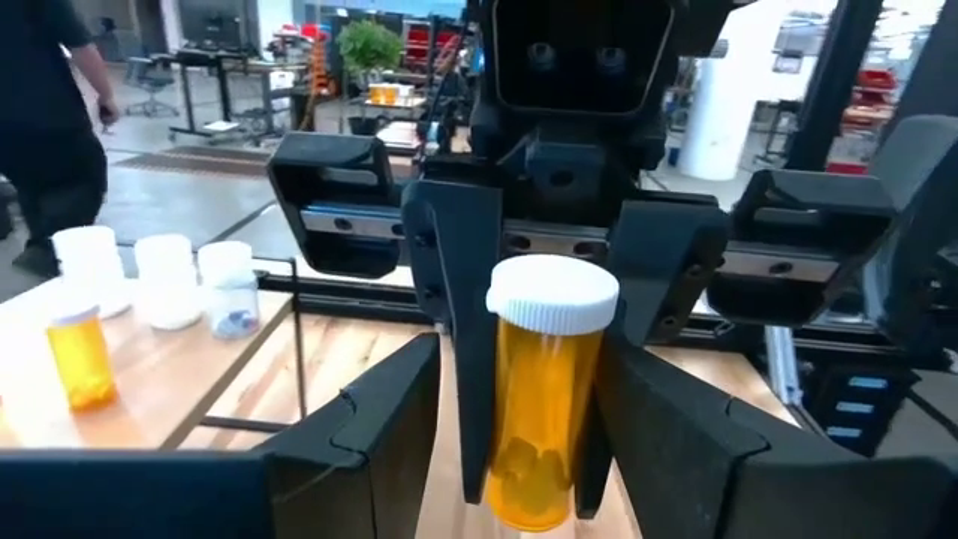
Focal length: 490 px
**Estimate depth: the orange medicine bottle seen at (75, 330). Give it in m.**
0.248

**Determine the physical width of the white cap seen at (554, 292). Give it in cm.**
2.6

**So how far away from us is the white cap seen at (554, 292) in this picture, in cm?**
9.7

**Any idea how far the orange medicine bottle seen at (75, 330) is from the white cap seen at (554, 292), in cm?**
27.1

